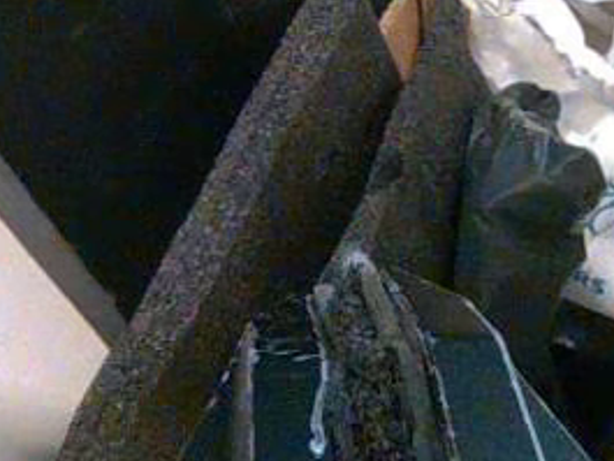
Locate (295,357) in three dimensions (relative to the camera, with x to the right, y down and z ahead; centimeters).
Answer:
(-0.1, 1.1, 8.1)

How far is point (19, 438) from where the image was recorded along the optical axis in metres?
0.608

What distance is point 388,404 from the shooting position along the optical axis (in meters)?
0.075

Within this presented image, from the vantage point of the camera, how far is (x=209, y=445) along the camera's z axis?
0.250 feet

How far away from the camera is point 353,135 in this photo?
0.396m

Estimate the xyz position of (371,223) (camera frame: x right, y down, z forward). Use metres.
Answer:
(0.025, -0.003, 0.367)

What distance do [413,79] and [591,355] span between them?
222 millimetres

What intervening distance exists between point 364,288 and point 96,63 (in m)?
0.265

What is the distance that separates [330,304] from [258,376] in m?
0.015

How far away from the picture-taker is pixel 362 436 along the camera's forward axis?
0.238ft

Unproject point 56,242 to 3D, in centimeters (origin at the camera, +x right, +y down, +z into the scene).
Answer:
(-9.4, 0.4, 35.1)

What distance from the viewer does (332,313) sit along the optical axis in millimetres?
88

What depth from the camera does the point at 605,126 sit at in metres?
0.476

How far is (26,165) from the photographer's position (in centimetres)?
32.0

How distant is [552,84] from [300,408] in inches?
16.07

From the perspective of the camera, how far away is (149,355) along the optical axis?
0.322m

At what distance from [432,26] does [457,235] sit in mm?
100
